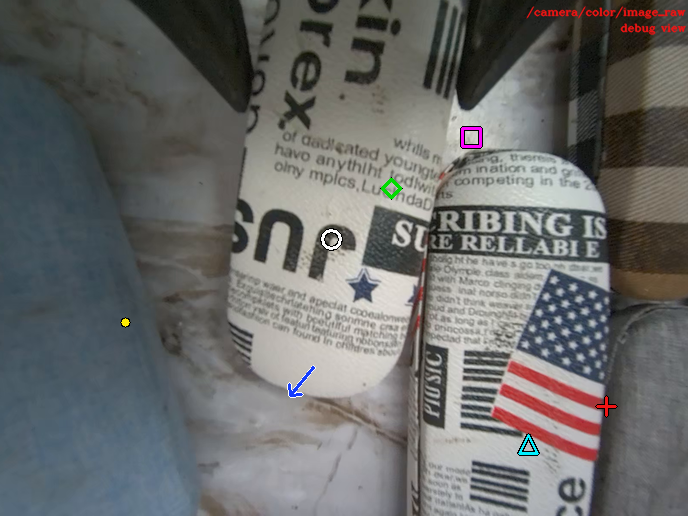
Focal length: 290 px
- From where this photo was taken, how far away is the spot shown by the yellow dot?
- 9.2 cm
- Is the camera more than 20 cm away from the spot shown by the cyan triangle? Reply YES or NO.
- NO
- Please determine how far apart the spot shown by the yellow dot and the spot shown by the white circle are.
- 6.9 cm
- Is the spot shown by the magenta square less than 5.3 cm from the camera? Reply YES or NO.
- NO
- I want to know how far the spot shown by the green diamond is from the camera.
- 8.1 cm
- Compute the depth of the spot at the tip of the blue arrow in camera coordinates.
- 12.1 cm
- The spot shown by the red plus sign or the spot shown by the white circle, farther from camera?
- the spot shown by the red plus sign
